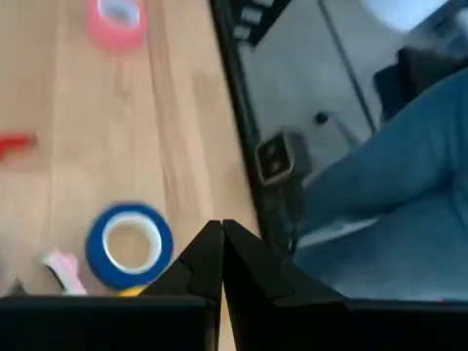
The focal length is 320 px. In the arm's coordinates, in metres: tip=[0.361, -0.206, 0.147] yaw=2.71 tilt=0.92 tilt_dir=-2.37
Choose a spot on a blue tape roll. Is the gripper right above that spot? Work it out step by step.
Blue tape roll: pixel (121, 277)
Spot straight below the gripper: (120, 290)
Gap right in the image ≈ -0.001 m
Gap up in the image ≈ 0.009 m
Image right, in the arm's axes = (cos(yaw), sin(yaw)) = (cos(2.71), sin(2.71)) = (-0.908, 0.418)
Image up, in the arm's axes = (-sin(yaw), cos(yaw)) = (-0.418, -0.908)
Move = gap right · image right + gap up · image up = -0.001 · (-0.908, 0.418) + 0.009 · (-0.418, -0.908) = (-0.003, -0.009) m
Goal = tip + move = (0.361, -0.206) + (-0.003, -0.009) = (0.358, -0.215) m
Length of the move = √((-0.003)² + (-0.009)²) = 0.009 m
Lined up (within 0.02 m)? 0.009 < 0.02, so yes
